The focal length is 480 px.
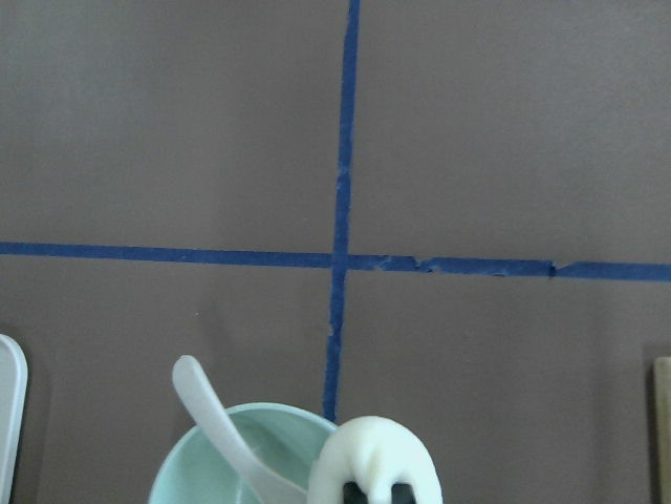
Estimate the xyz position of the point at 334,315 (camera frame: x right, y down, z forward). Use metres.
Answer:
(-0.001, 0.041, 0.306)

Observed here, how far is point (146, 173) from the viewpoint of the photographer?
357 millimetres

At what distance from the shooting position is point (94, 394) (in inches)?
13.24

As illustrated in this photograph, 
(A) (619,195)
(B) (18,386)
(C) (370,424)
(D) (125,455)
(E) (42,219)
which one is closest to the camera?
(C) (370,424)

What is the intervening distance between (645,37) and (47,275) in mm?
434

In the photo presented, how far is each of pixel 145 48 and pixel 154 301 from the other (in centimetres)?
19.8

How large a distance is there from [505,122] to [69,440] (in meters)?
0.360

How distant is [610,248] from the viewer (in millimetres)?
274

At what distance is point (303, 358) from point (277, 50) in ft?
0.712

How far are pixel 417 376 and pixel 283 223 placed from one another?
0.427ft

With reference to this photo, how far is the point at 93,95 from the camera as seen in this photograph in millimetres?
382

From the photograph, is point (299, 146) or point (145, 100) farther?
point (145, 100)

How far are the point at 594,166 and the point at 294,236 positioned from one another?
188mm

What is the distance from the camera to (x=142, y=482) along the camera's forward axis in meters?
0.319

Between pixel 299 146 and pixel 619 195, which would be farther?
pixel 299 146

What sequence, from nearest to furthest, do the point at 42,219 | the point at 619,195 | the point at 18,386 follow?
1. the point at 619,195
2. the point at 18,386
3. the point at 42,219

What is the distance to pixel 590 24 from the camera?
299 millimetres

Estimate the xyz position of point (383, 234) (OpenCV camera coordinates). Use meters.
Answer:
(0.029, -0.010, 0.307)

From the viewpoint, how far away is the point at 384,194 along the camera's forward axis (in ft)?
1.020

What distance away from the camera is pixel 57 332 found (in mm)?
353

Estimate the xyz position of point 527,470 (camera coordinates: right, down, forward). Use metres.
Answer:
(0.105, 0.121, 0.265)

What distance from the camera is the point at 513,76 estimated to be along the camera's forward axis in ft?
0.999

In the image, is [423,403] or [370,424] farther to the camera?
[423,403]
